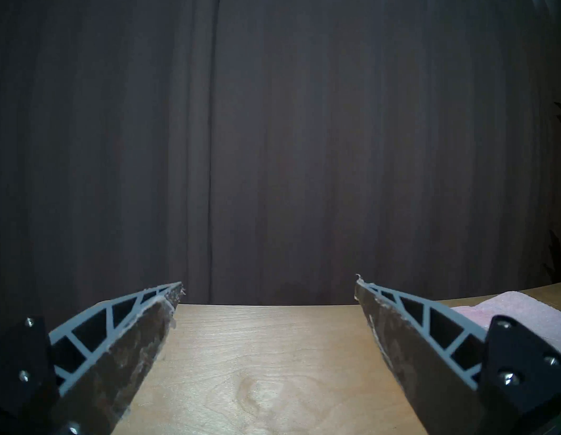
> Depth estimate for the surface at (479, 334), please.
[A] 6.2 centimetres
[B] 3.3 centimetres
[A]
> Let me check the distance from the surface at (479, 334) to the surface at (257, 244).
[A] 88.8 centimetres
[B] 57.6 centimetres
[A]
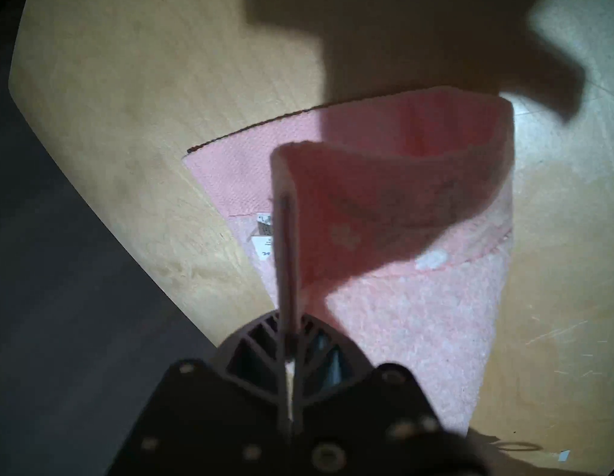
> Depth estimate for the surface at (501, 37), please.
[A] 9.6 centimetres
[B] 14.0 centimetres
[A]
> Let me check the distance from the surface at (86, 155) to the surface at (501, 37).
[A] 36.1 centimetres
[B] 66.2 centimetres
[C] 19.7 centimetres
[A]
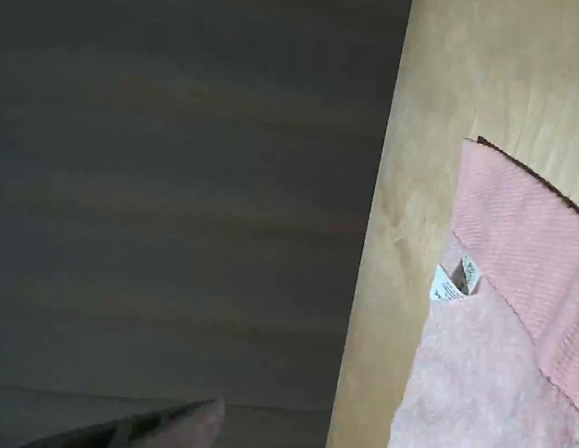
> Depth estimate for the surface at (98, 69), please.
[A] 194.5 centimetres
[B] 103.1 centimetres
[B]
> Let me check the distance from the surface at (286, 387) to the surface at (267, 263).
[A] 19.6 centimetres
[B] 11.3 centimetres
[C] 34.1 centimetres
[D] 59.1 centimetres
[C]
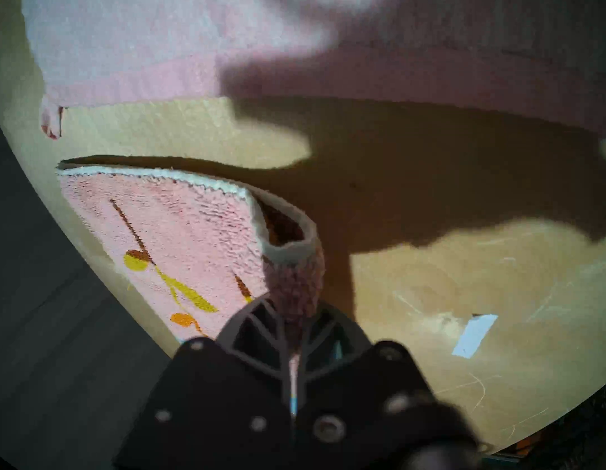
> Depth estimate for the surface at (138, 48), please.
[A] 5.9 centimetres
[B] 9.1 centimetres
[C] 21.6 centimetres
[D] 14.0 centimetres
[B]
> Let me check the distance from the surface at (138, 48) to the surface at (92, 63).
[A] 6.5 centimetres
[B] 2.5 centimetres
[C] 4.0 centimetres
[C]
